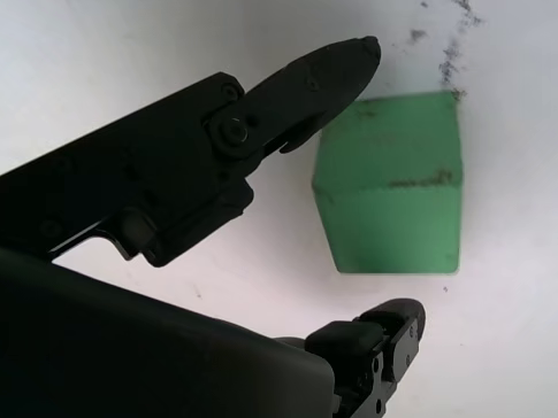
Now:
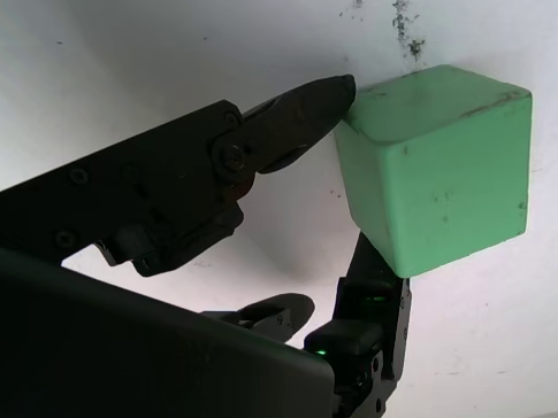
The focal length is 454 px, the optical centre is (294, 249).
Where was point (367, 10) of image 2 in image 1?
[419, 49]
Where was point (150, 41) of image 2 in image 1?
[216, 16]
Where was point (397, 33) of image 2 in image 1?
[441, 77]
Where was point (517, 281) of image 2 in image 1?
[495, 334]
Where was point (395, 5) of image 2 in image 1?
[445, 52]
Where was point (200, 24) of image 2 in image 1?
[265, 15]
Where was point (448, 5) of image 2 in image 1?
[495, 67]
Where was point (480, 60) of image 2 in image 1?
[512, 125]
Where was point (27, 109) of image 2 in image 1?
[94, 40]
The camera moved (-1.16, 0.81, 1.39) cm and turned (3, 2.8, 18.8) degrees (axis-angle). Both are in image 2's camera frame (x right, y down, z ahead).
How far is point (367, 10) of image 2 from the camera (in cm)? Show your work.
Same point in image 1: (419, 49)
Lens distortion: small
Without the rotation = (419, 49) rotated by (-3, -2.8, -18.8) degrees = (329, 53)
Parallax in y = 53 - 10 = 43 px
Pixels from centre = 53 - 249 = -196 px
Depth = (focal length × move down - pixels from centre × move ahead) / parallax = (454 × 0.81 - (-196) × 1.39) / 43 = (367.74 - (-272.44)) / 43 = 640.18 / 43 = 14.9 cm
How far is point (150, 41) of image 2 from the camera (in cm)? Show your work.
Same point in image 1: (216, 16)
Lens distortion: small
Without the rotation = (216, 16) rotated by (-3, -2.8, -18.8) degrees = (129, 82)
Parallax in y = 82 - 41 = 41 px
Pixels from centre = 82 - 249 = -167 px
Depth = (focal length × move down - pixels from centre × move ahead) / parallax = (454 × 0.81 - (-167) × 1.39) / 41 = (367.74 - (-232.13)) / 41 = 599.87 / 41 = 14.6 cm
